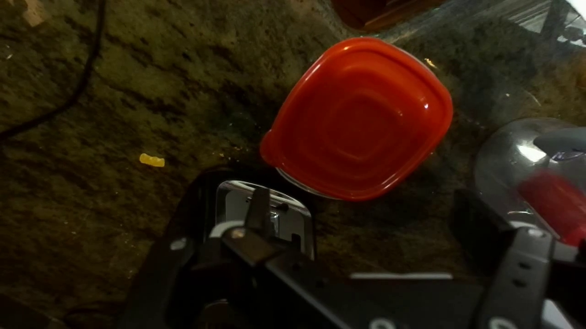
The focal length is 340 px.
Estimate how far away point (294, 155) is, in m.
0.329
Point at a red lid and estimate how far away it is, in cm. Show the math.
Location: (360, 124)
Opposite edges: (319, 191), (404, 52)
Apparent span = √((404 − 319)² + (191 − 52)²) = 163 px
True span ≈ 15.6 cm
Depth = focal length × true span ÷ apparent span = 340 × 15.6 ÷ 163 = 32.5 cm
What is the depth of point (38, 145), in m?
0.398
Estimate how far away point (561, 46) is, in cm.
39.2
